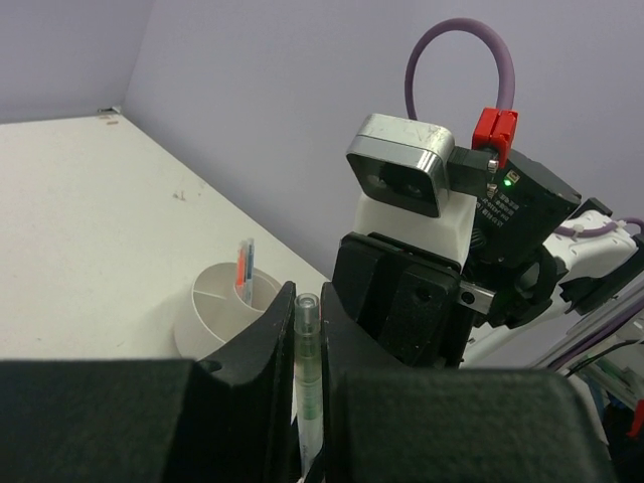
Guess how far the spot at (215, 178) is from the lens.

869 mm

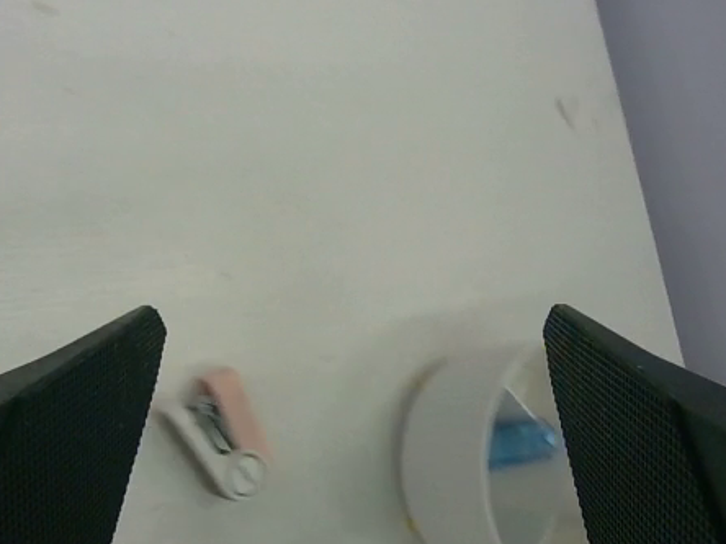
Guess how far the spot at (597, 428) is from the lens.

117 mm

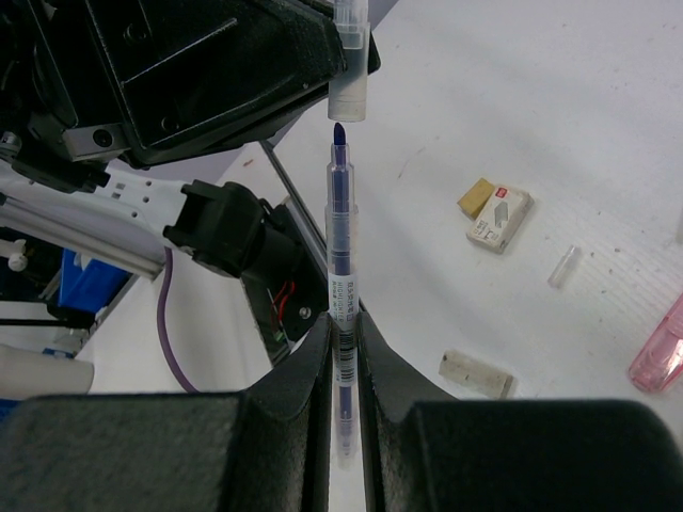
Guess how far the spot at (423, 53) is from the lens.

516 mm

